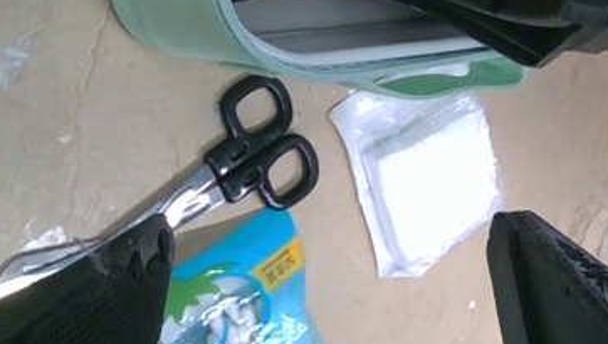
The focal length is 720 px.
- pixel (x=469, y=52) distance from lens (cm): 27.2
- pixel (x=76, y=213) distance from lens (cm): 28.4
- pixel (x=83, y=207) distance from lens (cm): 28.5
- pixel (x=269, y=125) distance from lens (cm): 32.3
